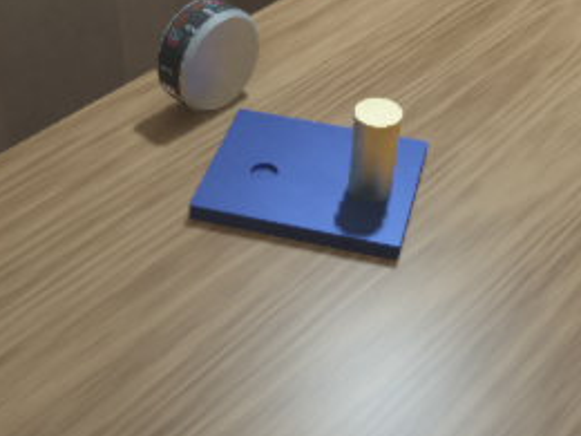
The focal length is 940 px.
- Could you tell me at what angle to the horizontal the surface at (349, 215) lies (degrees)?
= 0
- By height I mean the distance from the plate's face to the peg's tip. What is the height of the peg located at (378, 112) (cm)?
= 6.6
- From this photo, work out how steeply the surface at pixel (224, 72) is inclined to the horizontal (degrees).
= 90
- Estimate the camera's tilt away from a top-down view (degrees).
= 48
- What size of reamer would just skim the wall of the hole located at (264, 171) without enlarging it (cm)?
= 2.0
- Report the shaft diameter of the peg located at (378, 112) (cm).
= 3.1
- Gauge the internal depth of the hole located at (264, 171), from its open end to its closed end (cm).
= 0.5
